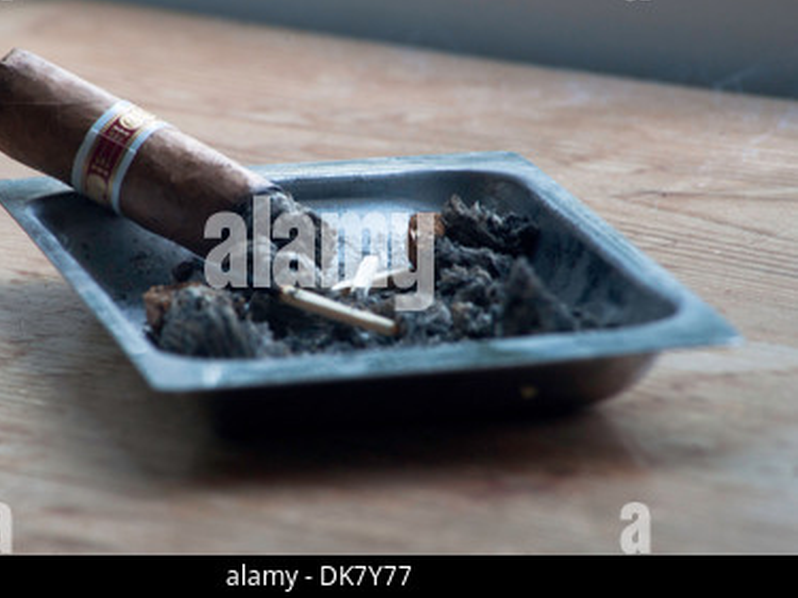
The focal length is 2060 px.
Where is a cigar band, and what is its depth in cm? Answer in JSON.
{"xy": [111, 152], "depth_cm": 41.2}
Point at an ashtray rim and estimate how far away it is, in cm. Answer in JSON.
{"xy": [394, 362], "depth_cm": 34.3}
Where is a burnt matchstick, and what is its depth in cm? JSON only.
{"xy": [337, 311], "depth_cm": 37.6}
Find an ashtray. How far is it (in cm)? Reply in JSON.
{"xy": [390, 371], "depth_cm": 34.1}
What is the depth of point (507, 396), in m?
0.357
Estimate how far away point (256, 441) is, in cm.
36.2
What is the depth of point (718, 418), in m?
0.377
